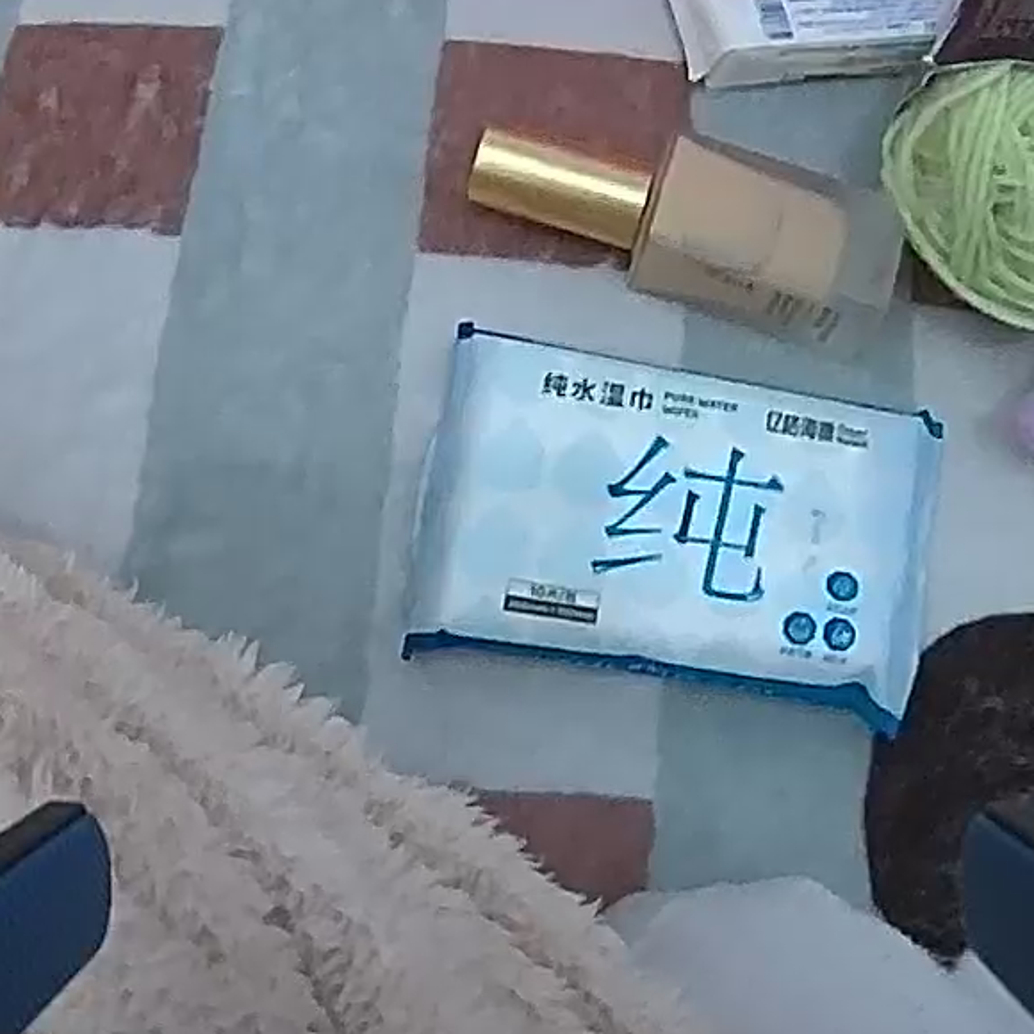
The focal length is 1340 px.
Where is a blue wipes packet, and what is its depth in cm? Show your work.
Pixel: (612, 512)
Endpoints: (424, 488), (922, 569)
Span in pixels = √((922 − 424)² + (569 − 488)²) = 505 px
Real span ≈ 12.1 cm
Distance from the camera = focal length × real span ÷ span in pixels = 1340 × 12.1 ÷ 505 = 32.1 cm
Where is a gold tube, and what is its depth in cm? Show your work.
Pixel: (542, 182)
Endpoints: (473, 160), (642, 213)
Span in pixels = √((642 − 473)² + (213 − 160)²) = 177 px
Real span ≈ 4.5 cm
Distance from the camera = focal length × real span ÷ span in pixels = 1340 × 4.5 ÷ 177 = 34.1 cm
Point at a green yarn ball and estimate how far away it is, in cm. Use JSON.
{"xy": [1027, 198], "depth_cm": 28.2}
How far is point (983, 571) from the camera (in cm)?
32.7
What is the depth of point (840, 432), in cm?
32.0
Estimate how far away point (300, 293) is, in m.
0.34
